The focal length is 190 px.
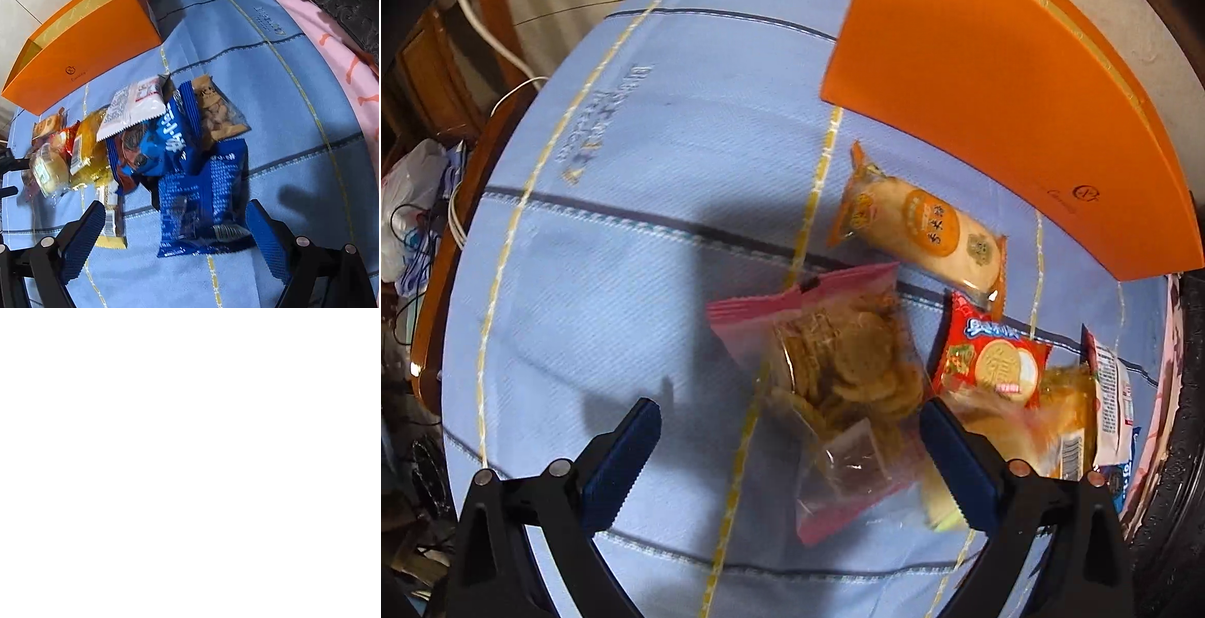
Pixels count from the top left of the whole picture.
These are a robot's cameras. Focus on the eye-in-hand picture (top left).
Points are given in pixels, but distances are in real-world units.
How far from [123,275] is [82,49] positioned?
1.079 ft

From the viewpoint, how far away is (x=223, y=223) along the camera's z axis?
13.9 cm

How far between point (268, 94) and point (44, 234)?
15.79 inches

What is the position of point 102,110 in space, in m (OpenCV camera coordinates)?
(-0.117, -0.059, 0.236)

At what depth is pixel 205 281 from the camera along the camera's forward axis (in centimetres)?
16.5

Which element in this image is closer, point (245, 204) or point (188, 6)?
point (245, 204)

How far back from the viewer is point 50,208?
0.249 metres

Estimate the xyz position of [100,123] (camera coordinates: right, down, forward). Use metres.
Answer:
(-0.111, -0.038, 0.220)

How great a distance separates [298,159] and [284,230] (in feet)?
0.398

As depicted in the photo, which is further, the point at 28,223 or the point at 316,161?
the point at 28,223

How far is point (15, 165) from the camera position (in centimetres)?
19.7

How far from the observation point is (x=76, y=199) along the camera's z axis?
0.238 m

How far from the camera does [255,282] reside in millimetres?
151

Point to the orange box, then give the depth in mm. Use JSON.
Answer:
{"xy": [88, 46], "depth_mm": 236}

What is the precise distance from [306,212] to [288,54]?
19.8cm

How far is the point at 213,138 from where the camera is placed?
7.52 inches

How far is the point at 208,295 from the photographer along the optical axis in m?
0.159

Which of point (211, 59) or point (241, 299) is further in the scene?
point (211, 59)

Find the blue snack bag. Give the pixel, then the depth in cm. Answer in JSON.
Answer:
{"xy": [156, 143], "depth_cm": 15.8}
